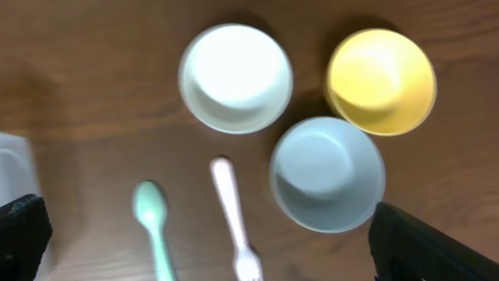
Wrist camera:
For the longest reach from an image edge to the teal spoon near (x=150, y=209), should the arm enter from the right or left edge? right
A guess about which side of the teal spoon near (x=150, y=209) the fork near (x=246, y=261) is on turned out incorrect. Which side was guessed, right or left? left
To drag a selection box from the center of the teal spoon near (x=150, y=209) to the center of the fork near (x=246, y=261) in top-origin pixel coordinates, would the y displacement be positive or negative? positive
